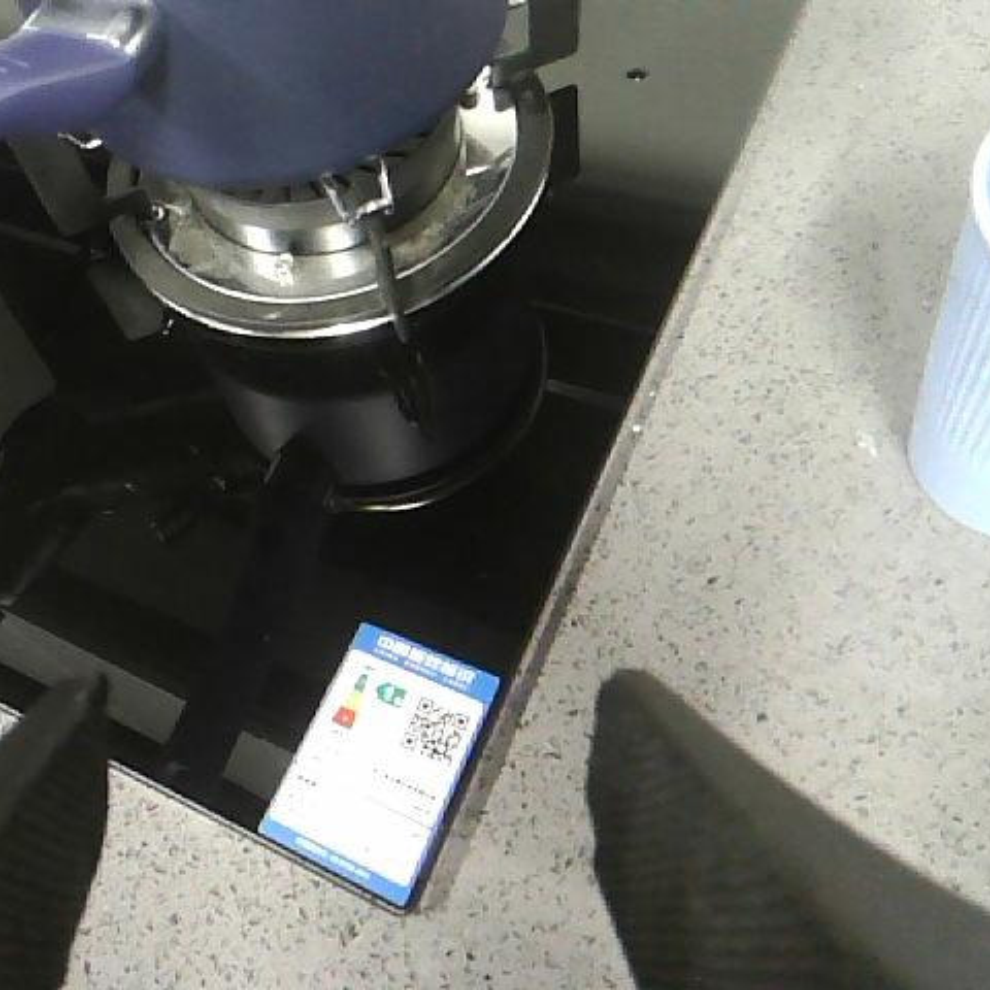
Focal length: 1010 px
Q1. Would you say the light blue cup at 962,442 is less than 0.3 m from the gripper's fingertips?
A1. yes

